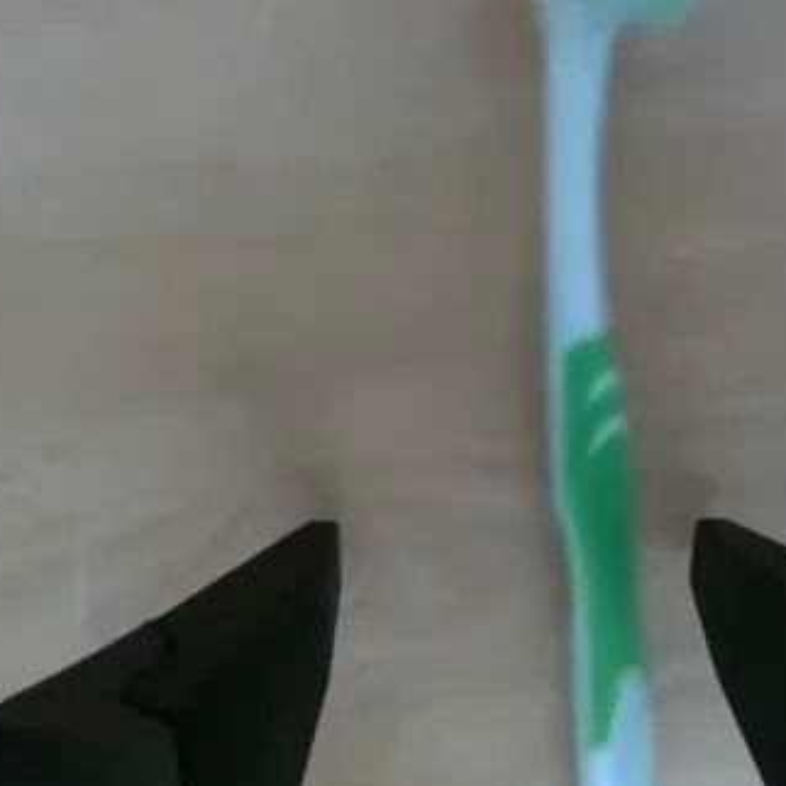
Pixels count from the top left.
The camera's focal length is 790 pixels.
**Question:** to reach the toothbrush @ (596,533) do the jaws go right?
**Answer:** yes

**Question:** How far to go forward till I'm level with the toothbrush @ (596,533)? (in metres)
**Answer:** It's 0.005 m.

